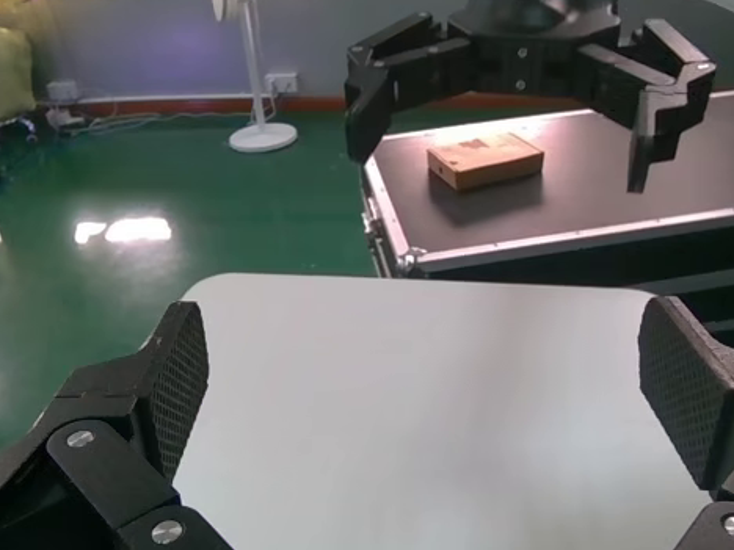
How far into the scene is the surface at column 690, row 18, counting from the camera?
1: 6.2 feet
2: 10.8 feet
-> 2
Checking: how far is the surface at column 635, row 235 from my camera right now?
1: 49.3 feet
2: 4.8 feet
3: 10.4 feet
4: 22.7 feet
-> 2
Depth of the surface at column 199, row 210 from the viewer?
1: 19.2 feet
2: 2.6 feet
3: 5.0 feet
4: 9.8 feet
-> 4
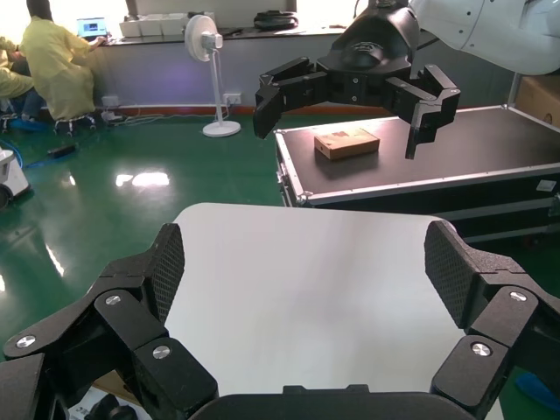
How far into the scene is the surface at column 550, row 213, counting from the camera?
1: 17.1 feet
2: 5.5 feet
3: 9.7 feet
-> 2
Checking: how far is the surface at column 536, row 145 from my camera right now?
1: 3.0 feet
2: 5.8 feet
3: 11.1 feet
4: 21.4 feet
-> 2
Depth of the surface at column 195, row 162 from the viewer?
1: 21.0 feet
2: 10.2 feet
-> 2
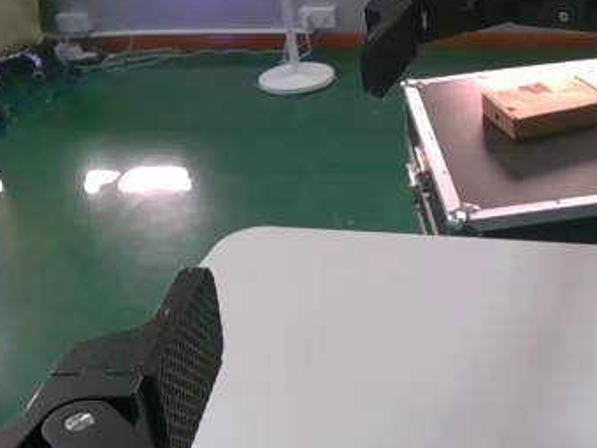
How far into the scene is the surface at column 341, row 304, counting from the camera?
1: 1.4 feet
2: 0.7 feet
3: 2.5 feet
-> 3
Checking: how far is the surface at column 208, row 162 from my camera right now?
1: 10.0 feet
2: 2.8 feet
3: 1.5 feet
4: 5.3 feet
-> 1
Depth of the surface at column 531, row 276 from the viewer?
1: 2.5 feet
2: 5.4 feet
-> 1
